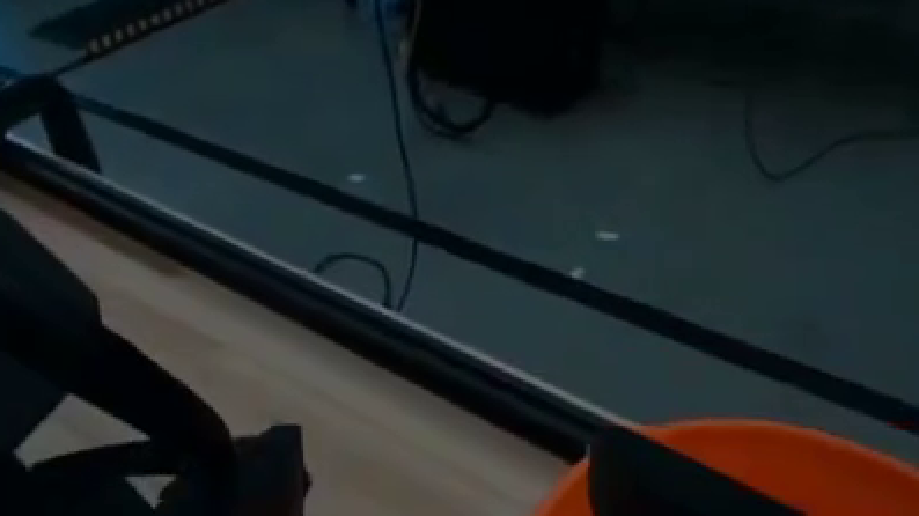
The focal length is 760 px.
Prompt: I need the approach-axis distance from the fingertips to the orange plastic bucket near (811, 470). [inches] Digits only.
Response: 4.1

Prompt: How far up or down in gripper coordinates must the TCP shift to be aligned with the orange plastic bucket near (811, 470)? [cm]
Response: down by 6.6

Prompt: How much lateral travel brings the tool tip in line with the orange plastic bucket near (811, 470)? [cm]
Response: right by 12.0

